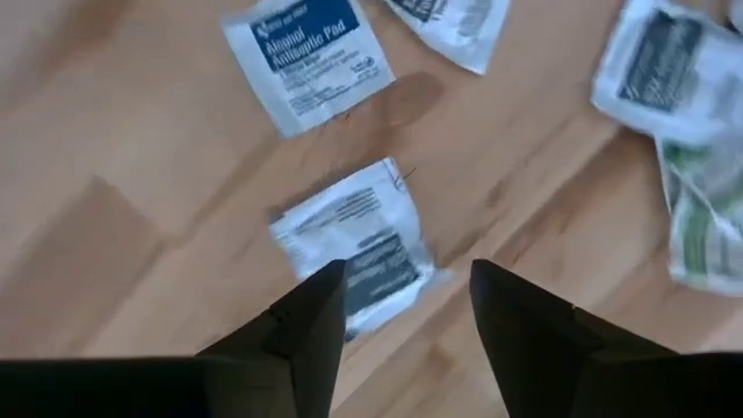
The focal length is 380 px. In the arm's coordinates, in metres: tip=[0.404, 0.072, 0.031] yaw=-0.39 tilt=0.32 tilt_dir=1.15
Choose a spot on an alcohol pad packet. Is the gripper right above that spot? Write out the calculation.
Alcohol pad packet: pixel (354, 224)
Spot straight below the gripper: (401, 249)
Error right in the image ≈ -0.019 m
Error up in the image ≈ 0.010 m
Image right, in the arm's axes = (cos(yaw), sin(yaw)) = (cos(-0.39), sin(-0.39)) = (0.925, -0.380)
Image up, in the arm's axes = (-sin(yaw), cos(yaw)) = (0.380, 0.925)
Move = error right × image right + error up × image up = -0.019 × (0.925, -0.380) + 0.010 × (0.380, 0.925) = (-0.014, 0.016) m
Target = tip + move = (0.404, 0.072) + (-0.014, 0.016) = (0.390, 0.088) m
Length of the move = √((-0.014)² + 0.016²) = 0.021 m
Lined up (within 0.02 m)? 0.021 ≥ 0.02, so no
